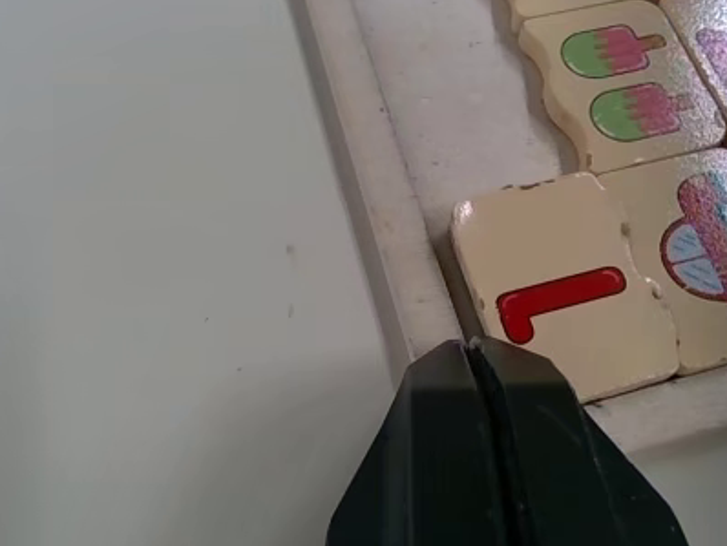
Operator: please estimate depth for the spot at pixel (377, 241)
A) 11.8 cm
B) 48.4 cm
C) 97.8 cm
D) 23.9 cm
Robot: A)
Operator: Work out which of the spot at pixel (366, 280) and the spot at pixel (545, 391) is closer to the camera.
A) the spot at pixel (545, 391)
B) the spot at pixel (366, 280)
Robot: A)
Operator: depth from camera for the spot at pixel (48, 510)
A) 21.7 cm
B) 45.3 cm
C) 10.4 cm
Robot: C)
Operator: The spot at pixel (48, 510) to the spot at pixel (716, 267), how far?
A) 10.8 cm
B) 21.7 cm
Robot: A)
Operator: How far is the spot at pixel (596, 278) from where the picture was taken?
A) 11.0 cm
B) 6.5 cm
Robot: A)
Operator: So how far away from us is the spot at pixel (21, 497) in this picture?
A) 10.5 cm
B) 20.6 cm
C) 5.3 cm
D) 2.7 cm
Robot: A)
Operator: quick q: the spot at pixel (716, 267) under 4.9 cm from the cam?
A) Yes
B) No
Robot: B)
